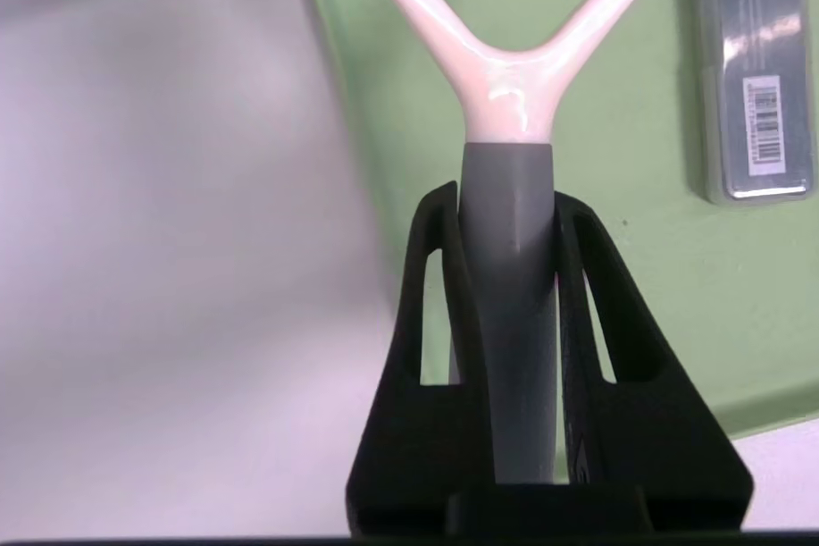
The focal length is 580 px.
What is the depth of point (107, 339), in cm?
22.5
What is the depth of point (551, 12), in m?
0.212
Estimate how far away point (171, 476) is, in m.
0.228
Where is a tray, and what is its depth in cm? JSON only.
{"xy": [806, 337], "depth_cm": 21.7}
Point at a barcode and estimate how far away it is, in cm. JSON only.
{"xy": [762, 87], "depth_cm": 19.8}
